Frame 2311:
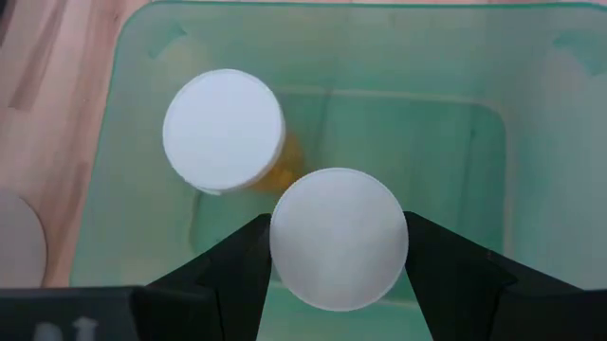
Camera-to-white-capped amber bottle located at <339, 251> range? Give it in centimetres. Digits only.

9.5

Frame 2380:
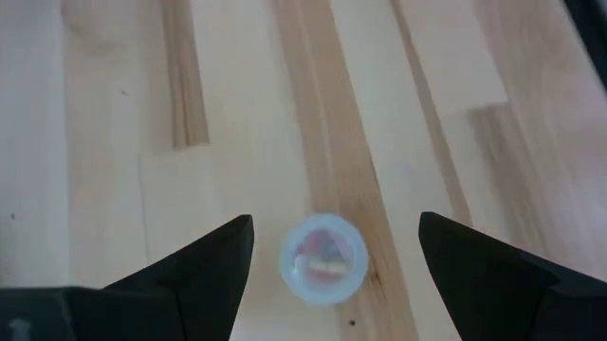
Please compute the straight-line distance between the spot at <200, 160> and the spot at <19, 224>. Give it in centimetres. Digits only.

11.3

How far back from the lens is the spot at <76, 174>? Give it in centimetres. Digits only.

18.3

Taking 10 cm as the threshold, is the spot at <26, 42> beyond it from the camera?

yes

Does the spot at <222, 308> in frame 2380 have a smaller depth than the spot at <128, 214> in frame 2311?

yes

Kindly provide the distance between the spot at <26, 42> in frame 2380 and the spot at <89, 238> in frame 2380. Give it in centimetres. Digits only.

14.6

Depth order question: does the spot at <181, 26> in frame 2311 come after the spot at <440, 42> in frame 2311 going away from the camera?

yes

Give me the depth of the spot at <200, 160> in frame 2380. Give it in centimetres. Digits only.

18.0

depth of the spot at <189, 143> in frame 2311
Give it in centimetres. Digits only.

11.0

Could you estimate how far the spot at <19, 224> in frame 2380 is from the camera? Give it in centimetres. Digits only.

17.8

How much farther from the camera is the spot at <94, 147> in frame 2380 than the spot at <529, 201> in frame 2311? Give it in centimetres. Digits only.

3.5

